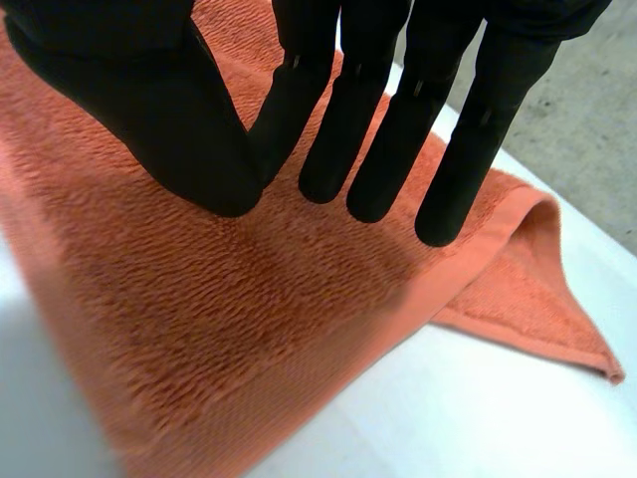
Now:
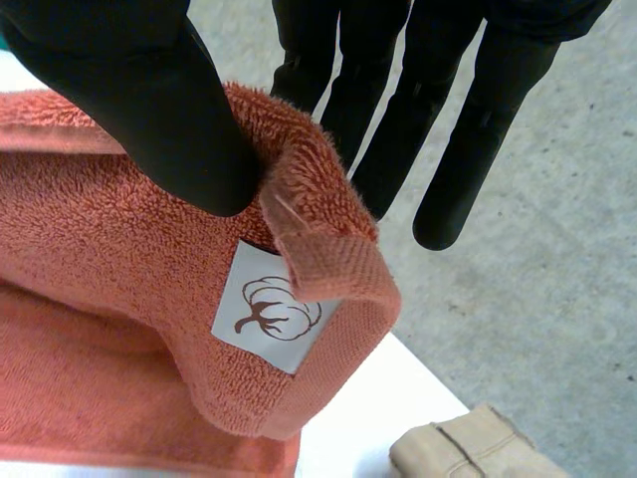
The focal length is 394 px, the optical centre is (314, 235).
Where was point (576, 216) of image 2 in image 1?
out of view
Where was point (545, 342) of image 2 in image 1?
out of view
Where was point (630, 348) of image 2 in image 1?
out of view
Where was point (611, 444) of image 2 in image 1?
out of view
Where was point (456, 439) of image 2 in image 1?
out of view
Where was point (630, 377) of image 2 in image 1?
out of view
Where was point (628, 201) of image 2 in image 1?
out of view
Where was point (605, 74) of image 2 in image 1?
out of view
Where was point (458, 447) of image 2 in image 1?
out of view
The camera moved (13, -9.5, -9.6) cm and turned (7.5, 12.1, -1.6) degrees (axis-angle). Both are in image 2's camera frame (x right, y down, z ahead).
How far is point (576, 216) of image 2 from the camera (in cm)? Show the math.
In image 1: out of view, so can't triangulate
Depth by eye ≈ 54.2 cm
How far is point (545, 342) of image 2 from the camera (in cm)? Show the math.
In image 1: out of view, so can't triangulate
Depth by eye ≈ 57.9 cm
